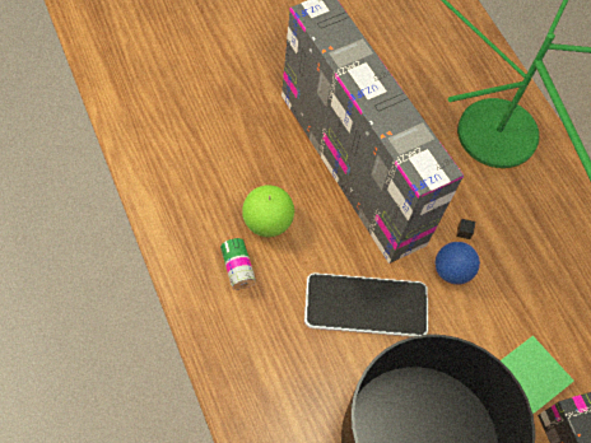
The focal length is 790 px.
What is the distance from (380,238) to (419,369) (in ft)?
0.593

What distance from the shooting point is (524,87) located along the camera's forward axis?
42.44 inches

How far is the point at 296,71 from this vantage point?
3.603 feet

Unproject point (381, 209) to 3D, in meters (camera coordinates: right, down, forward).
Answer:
(0.109, -0.015, 1.026)

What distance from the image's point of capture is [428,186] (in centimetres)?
91.7

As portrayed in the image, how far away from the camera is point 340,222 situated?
1.104 meters

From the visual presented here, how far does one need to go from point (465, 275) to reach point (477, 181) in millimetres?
176

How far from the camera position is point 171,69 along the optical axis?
3.945 feet

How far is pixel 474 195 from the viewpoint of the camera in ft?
3.735

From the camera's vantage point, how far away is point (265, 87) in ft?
3.934

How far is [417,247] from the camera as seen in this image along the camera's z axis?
1.080 m

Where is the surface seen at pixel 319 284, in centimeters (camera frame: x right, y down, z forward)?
(3.1, 8.3, 105.0)

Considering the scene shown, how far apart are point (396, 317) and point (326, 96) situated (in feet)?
0.988

